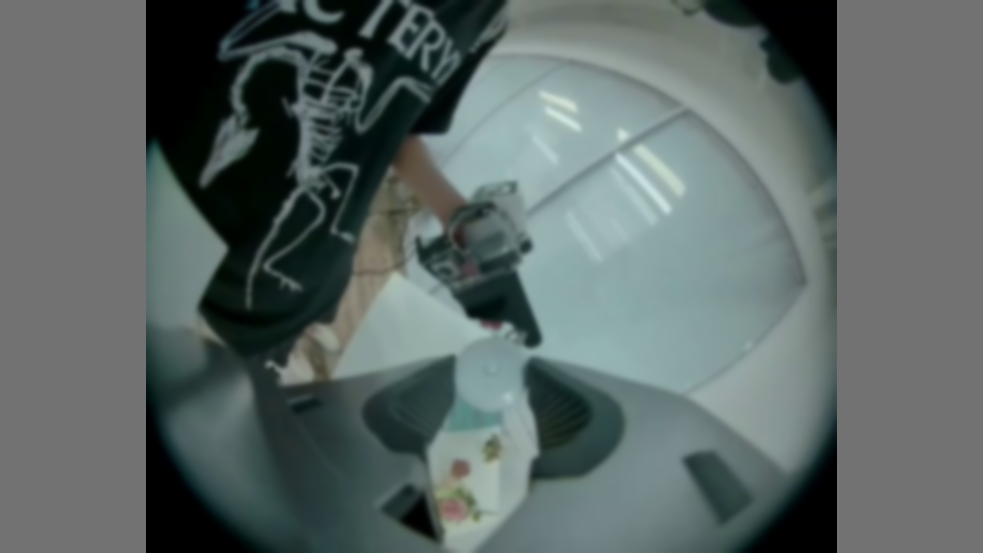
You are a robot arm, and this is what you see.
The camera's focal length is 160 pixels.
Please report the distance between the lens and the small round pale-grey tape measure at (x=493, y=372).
I'd estimate 10.1 centimeters.

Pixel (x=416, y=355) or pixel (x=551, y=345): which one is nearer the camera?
Pixel (x=416, y=355) is nearer.

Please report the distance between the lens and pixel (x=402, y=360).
41.8 centimeters.

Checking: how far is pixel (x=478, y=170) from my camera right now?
103.3 centimeters from the camera.

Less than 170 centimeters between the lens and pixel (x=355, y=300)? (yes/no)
yes

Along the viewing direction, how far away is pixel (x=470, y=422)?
It's about 41.6 centimeters away.

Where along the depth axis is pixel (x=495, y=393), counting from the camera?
Pixel (x=495, y=393) sits about 9.7 centimeters away.

